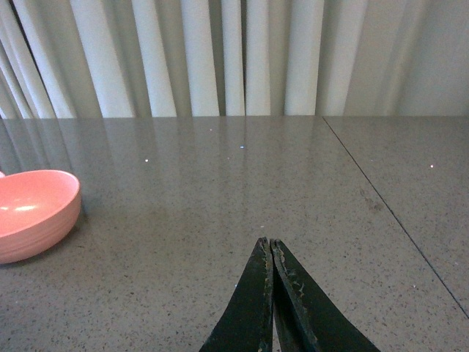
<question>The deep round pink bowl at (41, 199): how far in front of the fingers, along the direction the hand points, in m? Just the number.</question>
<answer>0.232</answer>
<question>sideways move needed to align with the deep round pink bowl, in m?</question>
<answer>left: 0.257</answer>
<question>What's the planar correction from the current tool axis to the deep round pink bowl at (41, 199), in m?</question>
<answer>left: 0.257 / down: 0.139</answer>
